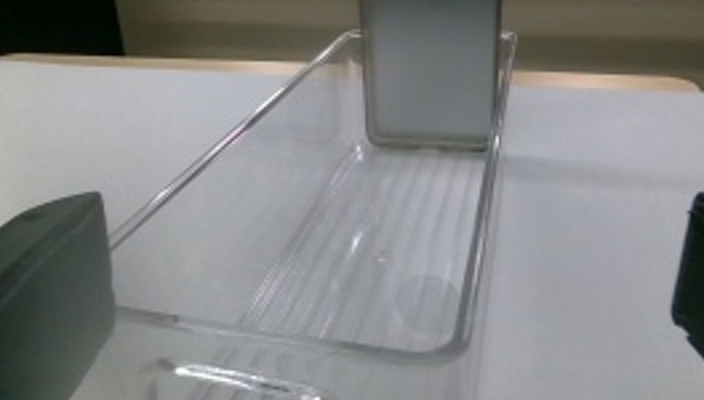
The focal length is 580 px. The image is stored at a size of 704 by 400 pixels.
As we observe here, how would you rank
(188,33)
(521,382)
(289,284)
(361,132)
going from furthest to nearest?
1. (188,33)
2. (361,132)
3. (289,284)
4. (521,382)

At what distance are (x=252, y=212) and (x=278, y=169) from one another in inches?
1.23

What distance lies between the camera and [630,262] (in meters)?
0.254

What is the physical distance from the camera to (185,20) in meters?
1.735

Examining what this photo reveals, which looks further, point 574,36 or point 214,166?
point 574,36

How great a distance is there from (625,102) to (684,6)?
1213 mm

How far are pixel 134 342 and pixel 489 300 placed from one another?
0.148 meters

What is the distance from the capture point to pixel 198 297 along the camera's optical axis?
0.200m

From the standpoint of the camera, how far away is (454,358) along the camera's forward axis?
11.2cm

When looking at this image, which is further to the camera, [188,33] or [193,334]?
[188,33]

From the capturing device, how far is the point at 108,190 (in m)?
0.343

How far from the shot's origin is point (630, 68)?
4.888ft

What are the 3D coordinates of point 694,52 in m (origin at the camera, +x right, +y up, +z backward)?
(0.849, 0.367, -1.431)

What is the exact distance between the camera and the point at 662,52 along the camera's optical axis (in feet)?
4.757

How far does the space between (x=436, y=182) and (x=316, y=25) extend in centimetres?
140.6

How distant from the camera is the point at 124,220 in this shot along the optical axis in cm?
31.3

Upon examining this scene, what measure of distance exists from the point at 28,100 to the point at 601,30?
137.4cm

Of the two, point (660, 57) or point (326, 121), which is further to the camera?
point (660, 57)

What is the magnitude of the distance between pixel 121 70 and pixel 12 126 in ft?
0.445

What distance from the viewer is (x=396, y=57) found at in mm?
337

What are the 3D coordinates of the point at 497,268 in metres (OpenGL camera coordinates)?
(0.063, -0.030, -0.257)

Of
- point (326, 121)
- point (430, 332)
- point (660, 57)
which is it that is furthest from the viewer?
point (660, 57)

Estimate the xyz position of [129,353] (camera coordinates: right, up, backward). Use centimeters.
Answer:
(-5.3, -3.7, -13.9)
